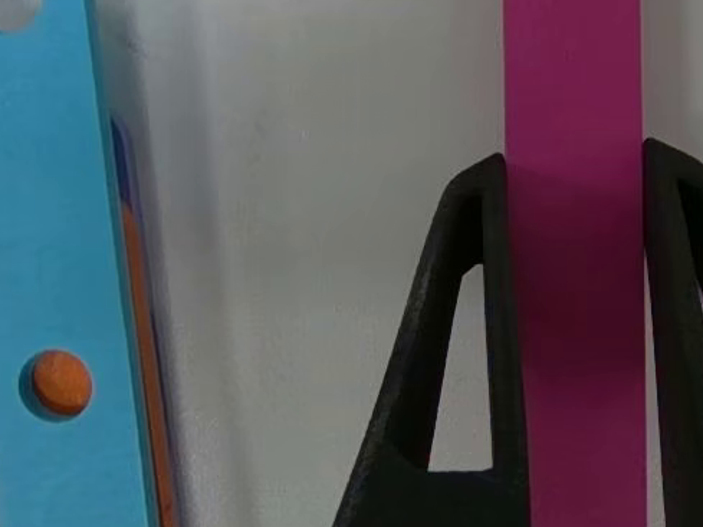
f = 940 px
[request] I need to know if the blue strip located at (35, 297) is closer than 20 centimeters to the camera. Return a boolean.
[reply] True
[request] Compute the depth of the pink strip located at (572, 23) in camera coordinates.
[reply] That's 12 centimeters.
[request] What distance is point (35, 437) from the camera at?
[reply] Looks like 13 centimeters.
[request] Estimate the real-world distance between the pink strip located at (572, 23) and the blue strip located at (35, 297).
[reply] Just about 8 centimeters.
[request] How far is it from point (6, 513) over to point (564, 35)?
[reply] About 10 centimeters, straight-line.
